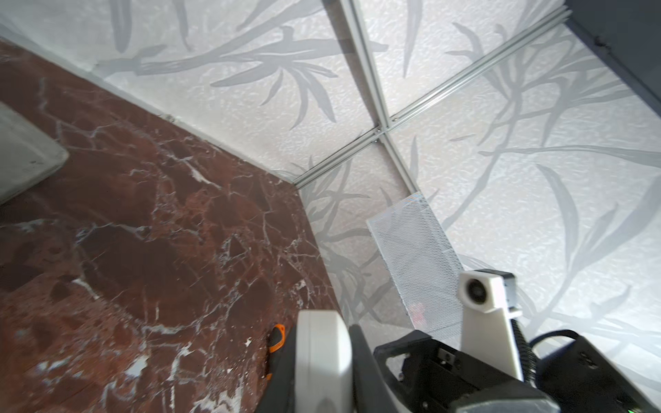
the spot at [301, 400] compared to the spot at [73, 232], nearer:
spot at [301, 400]
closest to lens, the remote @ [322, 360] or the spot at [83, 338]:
remote @ [322, 360]
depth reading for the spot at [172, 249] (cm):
33
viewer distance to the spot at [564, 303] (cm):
58
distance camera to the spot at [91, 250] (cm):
25
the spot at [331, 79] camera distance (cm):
57
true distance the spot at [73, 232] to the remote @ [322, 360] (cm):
32
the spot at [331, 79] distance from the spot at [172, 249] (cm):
48
